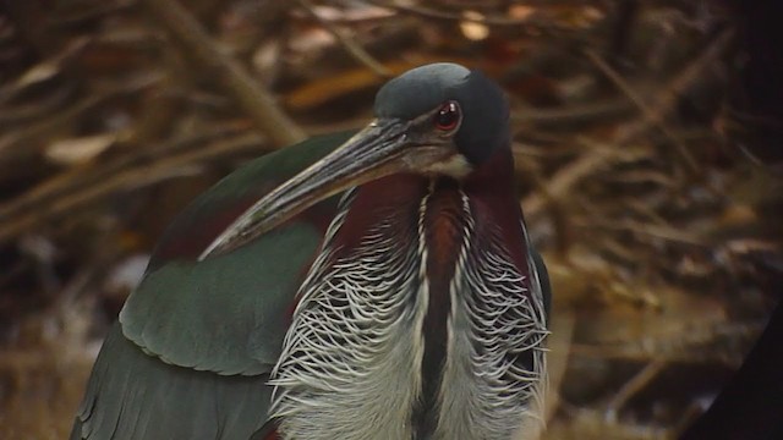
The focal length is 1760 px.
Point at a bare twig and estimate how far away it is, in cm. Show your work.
Location: (642, 106)
Endpoints: (589, 49), (697, 170)
Span in the image = √((697 - 589)² + (170 - 49)²) = 162 px
Actual span ≈ 11.0 cm
Distance from the camera = focal length · actual span / span in the image = 1760 · 11.0 / 162 = 119.5 cm
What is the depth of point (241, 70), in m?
1.131
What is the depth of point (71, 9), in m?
1.121
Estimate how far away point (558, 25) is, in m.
1.167
